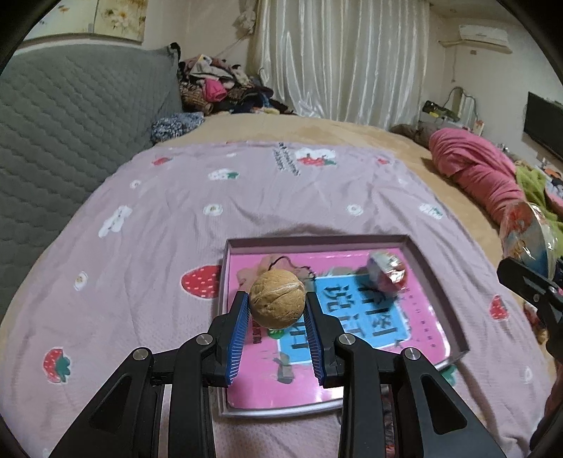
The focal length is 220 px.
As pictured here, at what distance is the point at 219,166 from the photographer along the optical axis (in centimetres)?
52.6

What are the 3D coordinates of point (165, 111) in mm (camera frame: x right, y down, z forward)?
(-635, -733, 946)

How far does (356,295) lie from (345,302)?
2.2 centimetres

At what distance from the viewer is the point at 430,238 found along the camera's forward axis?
0.368 m

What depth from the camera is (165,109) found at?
95.0 centimetres

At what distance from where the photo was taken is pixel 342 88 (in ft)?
6.266

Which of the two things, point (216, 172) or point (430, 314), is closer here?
point (430, 314)

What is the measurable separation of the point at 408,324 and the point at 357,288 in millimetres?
92

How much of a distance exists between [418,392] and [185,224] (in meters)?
0.377

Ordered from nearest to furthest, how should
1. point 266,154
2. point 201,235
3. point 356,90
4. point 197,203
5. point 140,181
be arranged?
point 201,235 < point 197,203 < point 140,181 < point 266,154 < point 356,90

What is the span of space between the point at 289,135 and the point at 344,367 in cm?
93.9

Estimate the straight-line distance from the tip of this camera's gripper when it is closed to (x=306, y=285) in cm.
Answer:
12.9

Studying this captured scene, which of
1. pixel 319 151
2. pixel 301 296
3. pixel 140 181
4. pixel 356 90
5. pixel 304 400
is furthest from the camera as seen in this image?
pixel 356 90

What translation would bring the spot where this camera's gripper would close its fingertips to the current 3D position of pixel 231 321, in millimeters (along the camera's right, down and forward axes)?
(-21, 1, -39)

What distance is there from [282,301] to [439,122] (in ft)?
9.826

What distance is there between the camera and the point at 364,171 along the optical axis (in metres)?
0.572

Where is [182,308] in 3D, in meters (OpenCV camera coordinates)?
(-0.120, 0.083, 0.244)

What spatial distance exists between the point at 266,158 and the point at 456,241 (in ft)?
1.760

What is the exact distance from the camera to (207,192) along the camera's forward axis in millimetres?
426

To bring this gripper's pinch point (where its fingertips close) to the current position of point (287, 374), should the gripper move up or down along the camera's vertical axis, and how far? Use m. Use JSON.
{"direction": "down", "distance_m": 0.104}

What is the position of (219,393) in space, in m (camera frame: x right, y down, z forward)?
(-0.054, 0.139, 0.158)

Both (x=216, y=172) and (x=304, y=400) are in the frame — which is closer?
(x=304, y=400)

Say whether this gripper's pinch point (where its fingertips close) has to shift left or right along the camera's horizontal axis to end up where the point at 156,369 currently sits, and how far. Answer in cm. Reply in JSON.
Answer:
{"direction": "left", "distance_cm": 4.5}

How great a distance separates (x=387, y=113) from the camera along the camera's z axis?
215.3 cm

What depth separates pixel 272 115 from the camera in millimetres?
1239

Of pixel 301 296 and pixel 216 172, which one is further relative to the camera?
pixel 216 172

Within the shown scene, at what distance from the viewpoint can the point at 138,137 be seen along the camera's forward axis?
0.726 metres
